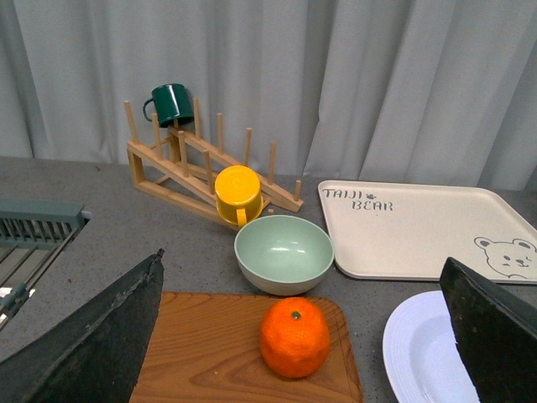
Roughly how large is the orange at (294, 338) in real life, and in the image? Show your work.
True size ≈ 7.9 cm
Edges: (294, 297), (294, 379)
Size in pixels = 379 - 297 = 82 px
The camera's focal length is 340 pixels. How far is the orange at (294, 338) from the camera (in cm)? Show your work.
Depth = focal length · true size / size in pixels = 340 · 7.9 / 82 = 32.8 cm
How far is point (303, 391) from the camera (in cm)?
34.3
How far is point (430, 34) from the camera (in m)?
0.581
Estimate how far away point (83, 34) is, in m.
0.628
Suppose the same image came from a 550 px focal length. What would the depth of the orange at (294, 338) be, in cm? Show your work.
Depth = focal length · true size / size in pixels = 550 · 7.9 / 82 = 53.0 cm
